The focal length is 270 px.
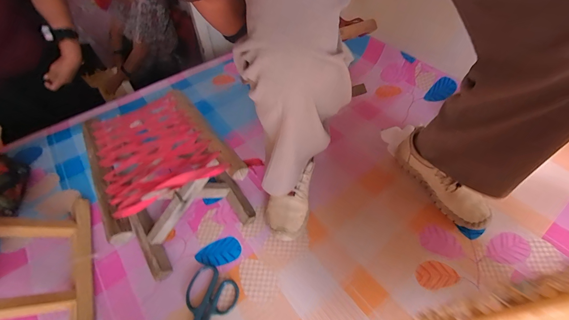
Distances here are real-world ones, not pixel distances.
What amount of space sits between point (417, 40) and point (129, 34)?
1482 mm

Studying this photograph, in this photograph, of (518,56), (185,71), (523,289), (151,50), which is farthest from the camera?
(151,50)

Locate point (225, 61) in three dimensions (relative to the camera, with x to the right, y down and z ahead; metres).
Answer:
(-0.201, -0.333, 0.923)

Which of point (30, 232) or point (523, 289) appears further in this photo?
point (30, 232)

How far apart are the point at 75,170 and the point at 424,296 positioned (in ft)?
2.634

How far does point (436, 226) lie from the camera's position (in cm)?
57.2

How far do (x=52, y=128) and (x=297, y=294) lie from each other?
78.2 centimetres

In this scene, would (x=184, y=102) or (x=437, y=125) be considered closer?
(x=437, y=125)

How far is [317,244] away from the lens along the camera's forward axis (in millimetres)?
556

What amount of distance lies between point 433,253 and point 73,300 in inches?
25.93

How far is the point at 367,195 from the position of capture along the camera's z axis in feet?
2.098

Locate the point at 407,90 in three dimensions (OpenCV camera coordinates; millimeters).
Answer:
(357, -203, 791)

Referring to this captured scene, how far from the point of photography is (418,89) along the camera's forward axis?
2.543 feet

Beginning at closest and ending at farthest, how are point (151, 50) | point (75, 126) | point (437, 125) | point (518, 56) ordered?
point (518, 56) → point (437, 125) → point (75, 126) → point (151, 50)

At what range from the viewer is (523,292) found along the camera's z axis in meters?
0.148

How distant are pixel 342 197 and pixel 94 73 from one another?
174.2 centimetres

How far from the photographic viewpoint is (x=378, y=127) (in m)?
0.805

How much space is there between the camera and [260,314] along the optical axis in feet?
1.549

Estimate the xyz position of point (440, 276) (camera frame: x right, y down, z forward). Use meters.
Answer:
(0.283, 0.212, 0.495)

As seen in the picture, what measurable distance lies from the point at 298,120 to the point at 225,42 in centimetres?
87.9

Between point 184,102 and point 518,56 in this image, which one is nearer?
point 518,56

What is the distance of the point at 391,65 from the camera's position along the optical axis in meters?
0.819

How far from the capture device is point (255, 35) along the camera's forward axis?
25.3cm
